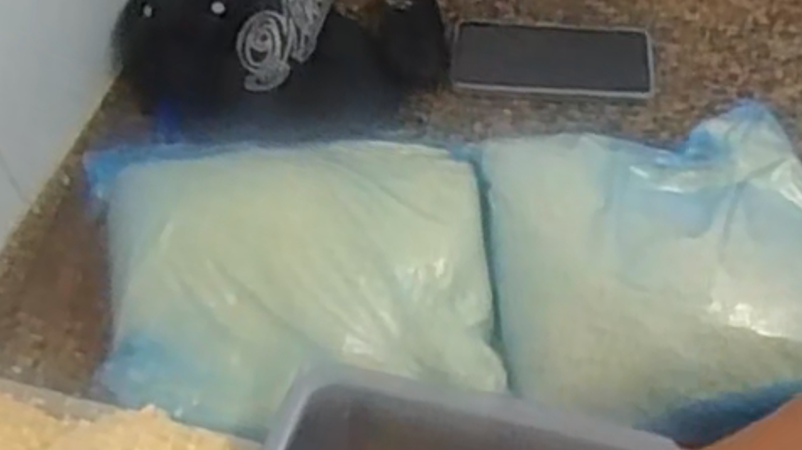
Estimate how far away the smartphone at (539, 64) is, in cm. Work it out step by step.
Opposite edges: (451, 54), (653, 64)
Actual size parallel to the image plane ≈ 17.0 cm
Apparent size = √((653 - 451)² + (64 - 54)²) = 202 px
Focal length ≈ 1020 px
Depth = focal length · actual size / apparent size = 1020 · 17.0 / 202 = 85.8 cm
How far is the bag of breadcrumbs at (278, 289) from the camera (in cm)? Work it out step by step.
Opposite edges: (109, 284), (490, 284)
Actual size parallel to the image plane ≈ 25.6 cm
Apparent size = 490 - 109 = 381 px
Depth = focal length · actual size / apparent size = 1020 · 25.6 / 381 = 68.5 cm
